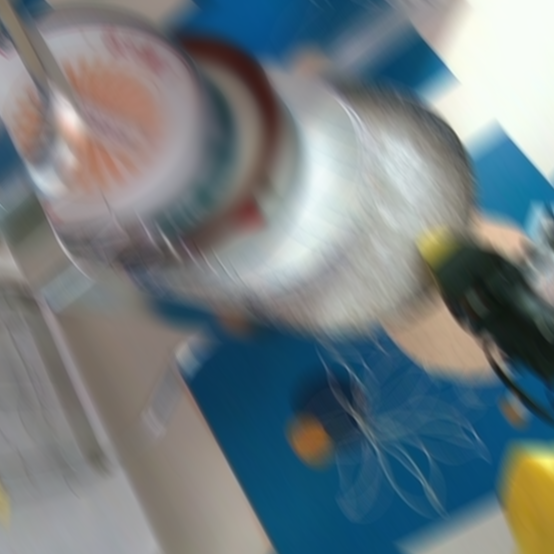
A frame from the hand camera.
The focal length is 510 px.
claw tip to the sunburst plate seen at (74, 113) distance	22 cm
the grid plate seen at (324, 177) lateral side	right
